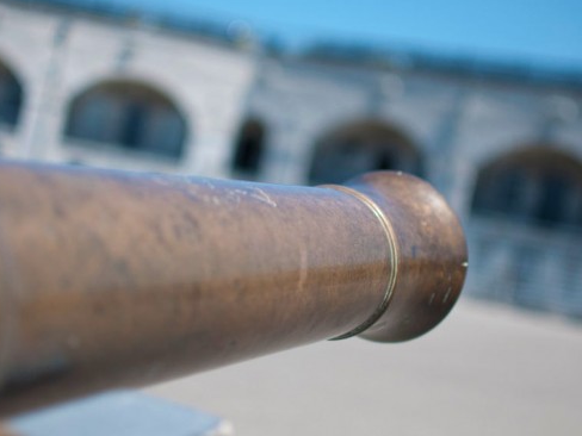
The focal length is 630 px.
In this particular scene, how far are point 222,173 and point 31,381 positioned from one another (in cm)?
2122

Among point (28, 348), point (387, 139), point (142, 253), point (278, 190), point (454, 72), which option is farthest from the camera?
point (387, 139)

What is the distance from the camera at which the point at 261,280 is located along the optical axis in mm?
1307

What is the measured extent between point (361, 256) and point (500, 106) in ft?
65.6

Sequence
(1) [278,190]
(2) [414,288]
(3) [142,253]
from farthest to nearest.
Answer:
(2) [414,288] → (1) [278,190] → (3) [142,253]

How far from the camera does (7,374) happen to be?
87cm

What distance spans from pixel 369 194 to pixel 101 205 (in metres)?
1.17

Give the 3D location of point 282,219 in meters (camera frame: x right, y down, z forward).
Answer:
(-0.02, 0.00, 1.43)

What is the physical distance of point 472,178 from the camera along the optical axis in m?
20.6

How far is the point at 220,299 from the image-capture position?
3.96 feet

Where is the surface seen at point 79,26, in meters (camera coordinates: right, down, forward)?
(-7.56, -6.84, 22.24)

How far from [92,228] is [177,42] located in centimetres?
2271

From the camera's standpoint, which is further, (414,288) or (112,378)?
(414,288)

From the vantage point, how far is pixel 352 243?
167 cm

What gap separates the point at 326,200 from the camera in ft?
5.64

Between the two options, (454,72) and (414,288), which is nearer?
(414,288)

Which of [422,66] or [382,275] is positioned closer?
[382,275]

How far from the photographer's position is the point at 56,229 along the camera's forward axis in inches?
37.2

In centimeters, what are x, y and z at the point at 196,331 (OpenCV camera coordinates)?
(-18, 21, 119)

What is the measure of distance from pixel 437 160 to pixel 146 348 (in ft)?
66.4

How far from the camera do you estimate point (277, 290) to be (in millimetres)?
1364

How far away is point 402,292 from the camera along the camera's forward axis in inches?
78.2

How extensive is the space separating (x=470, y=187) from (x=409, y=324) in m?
19.6
